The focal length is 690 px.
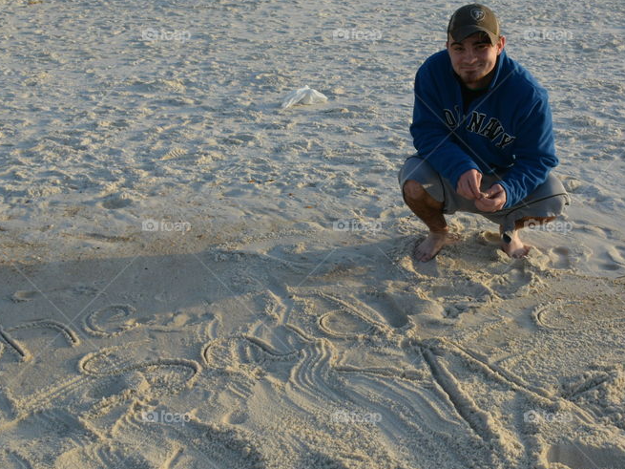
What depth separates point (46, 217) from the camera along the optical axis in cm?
426

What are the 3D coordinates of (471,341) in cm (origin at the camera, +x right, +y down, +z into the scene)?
(71, 48, 304)

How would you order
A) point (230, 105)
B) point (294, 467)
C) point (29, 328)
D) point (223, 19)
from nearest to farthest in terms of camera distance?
point (294, 467) → point (29, 328) → point (230, 105) → point (223, 19)

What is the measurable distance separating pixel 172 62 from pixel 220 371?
6.00 metres

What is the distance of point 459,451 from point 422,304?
1.02m

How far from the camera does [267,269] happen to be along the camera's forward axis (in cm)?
369

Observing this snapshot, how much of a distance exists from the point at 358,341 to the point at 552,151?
137 centimetres

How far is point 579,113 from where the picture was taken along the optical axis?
6.14 metres

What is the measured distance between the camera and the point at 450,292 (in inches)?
135

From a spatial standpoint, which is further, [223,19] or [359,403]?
[223,19]

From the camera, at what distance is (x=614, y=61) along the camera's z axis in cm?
813

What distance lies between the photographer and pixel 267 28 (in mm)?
10157

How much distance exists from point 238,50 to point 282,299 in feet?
19.9

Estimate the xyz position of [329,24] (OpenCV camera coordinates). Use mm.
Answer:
(267, -3215, 10563)

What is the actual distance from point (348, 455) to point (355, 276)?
1.34 m

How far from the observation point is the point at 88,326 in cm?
323

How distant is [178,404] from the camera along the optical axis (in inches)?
106

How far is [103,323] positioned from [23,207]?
4.94 ft

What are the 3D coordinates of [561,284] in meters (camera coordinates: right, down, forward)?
(1.28, 0.26, 3.48)

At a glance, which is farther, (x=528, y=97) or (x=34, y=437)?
(x=528, y=97)

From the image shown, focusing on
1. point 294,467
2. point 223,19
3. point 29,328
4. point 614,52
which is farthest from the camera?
point 223,19

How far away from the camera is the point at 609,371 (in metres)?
2.76

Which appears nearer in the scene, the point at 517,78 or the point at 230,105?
the point at 517,78
